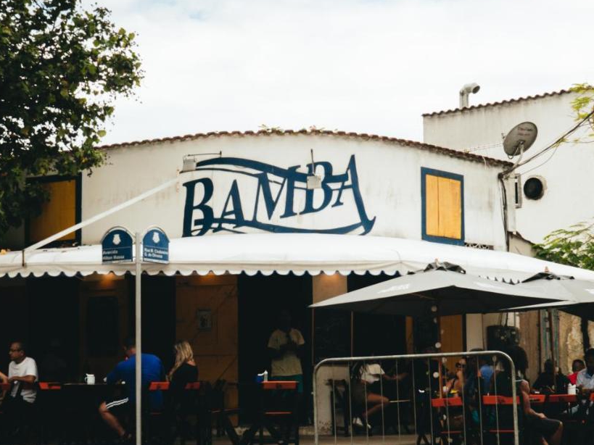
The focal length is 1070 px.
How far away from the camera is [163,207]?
1615 centimetres

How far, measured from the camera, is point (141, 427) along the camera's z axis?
11965 mm

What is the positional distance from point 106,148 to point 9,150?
1537 mm

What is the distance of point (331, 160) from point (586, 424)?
18.4 ft

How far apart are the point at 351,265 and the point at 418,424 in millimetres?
2291

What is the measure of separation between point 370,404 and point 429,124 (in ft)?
50.9

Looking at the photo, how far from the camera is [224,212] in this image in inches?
620

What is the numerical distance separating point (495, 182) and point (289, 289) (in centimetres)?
468

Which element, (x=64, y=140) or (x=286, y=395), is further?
(x=64, y=140)

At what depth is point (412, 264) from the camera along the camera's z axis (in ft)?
44.2

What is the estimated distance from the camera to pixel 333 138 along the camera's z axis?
15.9 m

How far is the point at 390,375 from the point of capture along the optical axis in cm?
1560

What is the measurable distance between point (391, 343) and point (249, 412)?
442 cm

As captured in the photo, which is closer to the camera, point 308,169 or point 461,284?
point 461,284

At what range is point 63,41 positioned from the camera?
16387 millimetres

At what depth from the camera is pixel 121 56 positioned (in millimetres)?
16854

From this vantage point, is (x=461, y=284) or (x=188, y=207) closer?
(x=461, y=284)

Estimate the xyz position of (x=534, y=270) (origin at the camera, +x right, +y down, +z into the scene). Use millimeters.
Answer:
(3489, 711, 16010)

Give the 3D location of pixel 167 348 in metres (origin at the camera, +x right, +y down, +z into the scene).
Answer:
(-1.96, 1.91, 16.13)

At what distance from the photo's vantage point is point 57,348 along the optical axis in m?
16.6

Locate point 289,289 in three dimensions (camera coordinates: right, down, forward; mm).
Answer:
(-107, 984, 15756)
